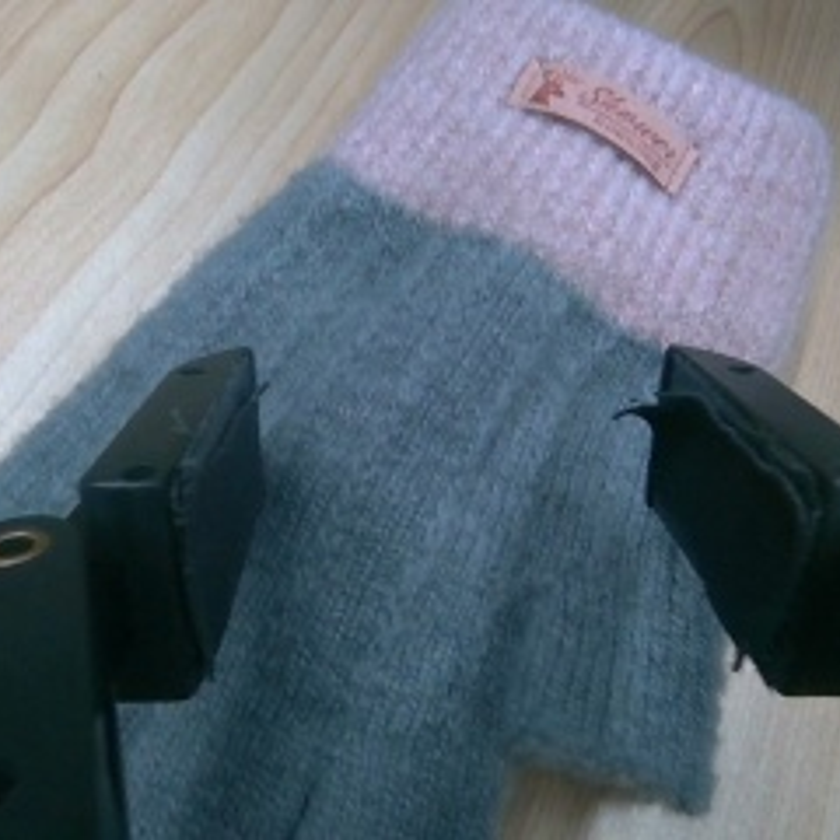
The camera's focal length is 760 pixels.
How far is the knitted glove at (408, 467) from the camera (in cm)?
12.5
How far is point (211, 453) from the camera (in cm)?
7.9
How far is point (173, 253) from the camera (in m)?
0.149
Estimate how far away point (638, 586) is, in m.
0.118
